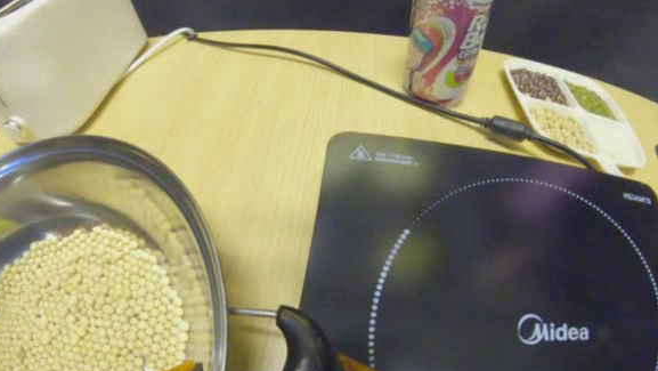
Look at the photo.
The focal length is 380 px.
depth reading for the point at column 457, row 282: 7.0 inches.
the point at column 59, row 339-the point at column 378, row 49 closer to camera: The point at column 59, row 339.
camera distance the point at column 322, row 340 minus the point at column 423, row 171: -3.8 inches.
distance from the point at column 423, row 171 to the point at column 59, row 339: 10.3 inches.
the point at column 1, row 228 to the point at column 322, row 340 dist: 9.3 inches.
